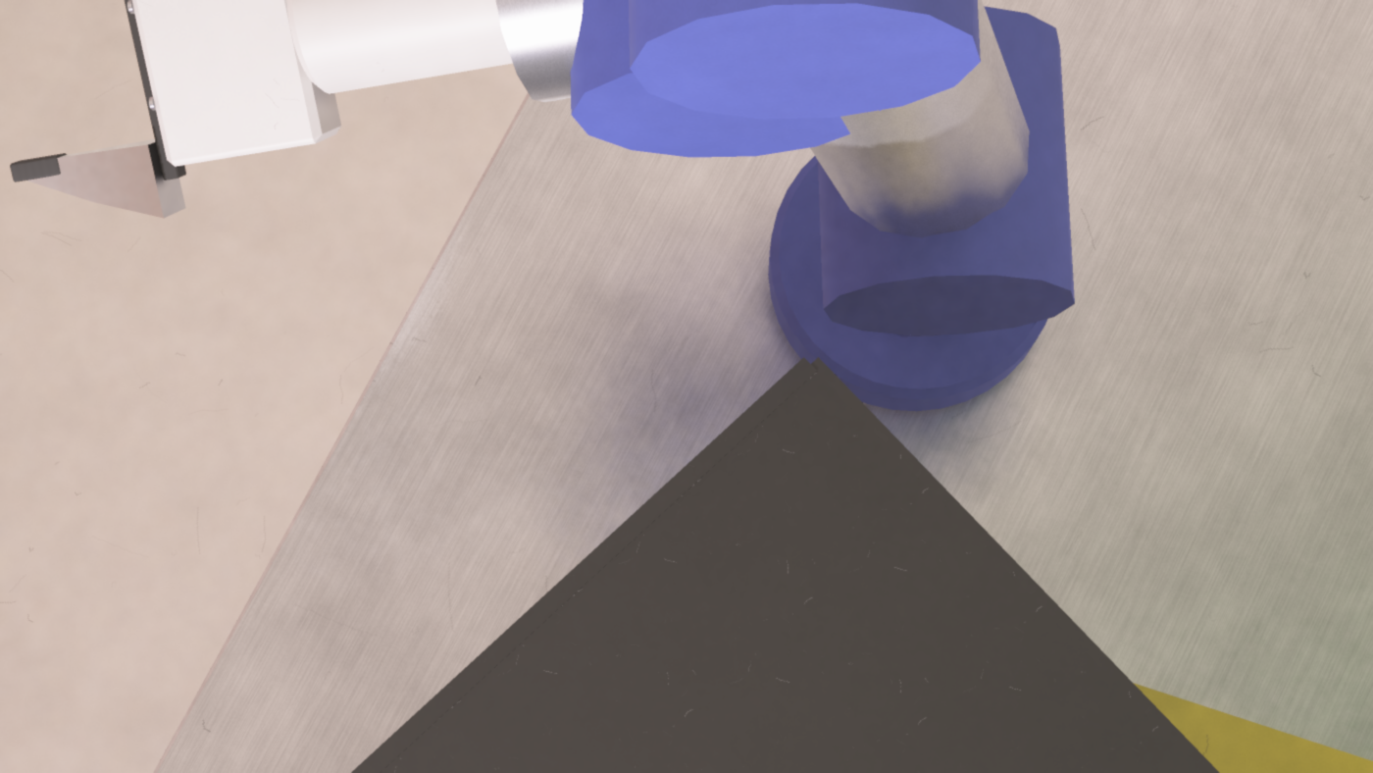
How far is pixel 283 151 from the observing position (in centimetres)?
186.4

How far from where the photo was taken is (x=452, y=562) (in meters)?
1.19

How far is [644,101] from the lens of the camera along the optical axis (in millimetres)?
836

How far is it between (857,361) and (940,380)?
3.9cm

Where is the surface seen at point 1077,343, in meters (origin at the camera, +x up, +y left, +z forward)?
(0.020, -0.184, 1.208)

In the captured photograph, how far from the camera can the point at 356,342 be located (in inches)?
72.21

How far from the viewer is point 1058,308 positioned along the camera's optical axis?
1.05m

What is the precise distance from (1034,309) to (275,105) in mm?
339

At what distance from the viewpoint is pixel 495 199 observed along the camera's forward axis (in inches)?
48.13

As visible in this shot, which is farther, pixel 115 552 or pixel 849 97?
pixel 115 552

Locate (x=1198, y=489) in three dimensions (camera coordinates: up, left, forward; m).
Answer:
(-0.048, -0.238, 1.193)

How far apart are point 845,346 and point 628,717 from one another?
39.5 centimetres

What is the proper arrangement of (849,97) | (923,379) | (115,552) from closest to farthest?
(849,97)
(923,379)
(115,552)

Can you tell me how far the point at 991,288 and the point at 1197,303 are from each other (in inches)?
8.91

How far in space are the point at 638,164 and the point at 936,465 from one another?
202 millimetres

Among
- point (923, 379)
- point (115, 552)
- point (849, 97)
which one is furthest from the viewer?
point (115, 552)

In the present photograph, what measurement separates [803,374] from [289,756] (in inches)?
17.21

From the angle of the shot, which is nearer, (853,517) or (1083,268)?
(853,517)

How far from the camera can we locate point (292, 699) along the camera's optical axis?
46.17 inches

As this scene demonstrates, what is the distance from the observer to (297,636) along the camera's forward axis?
3.868 ft

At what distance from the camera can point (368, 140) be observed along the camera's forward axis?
6.121 feet

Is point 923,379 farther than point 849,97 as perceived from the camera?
Yes

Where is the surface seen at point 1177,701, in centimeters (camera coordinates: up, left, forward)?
(-14.4, -22.4, 117.0)
